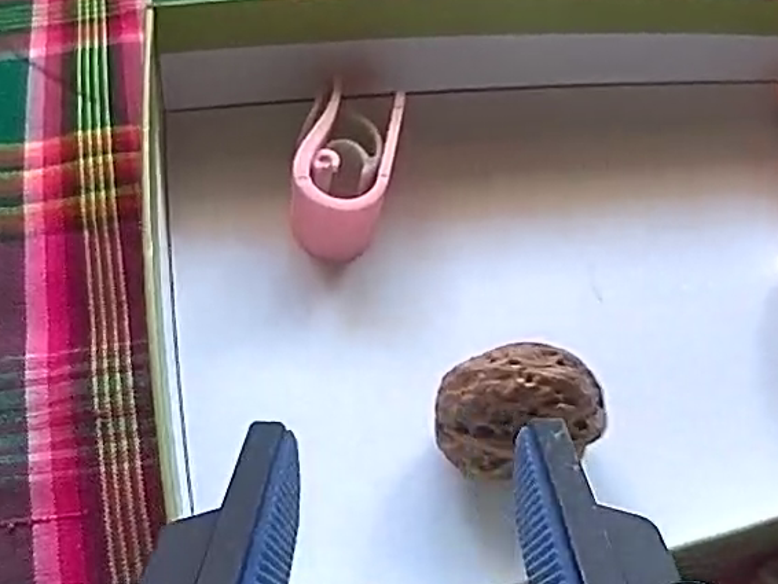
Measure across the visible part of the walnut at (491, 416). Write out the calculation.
Actual size: about 3.1 cm
Edges: (436, 440), (592, 374)
Size in pixels = sqrt((592 - 436)^2 + (440 - 374)^2) = 169 px
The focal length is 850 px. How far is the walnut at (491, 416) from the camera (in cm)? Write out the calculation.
Depth = focal length * actual size / size in pixels = 850 * 3.1 / 169 = 15.6 cm
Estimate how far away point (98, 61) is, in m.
0.232
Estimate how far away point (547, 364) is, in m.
0.149
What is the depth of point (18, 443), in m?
0.157
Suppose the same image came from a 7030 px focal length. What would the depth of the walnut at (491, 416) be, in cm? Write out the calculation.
Depth = focal length * actual size / size in pixels = 7030 * 3.1 / 169 = 129.0 cm
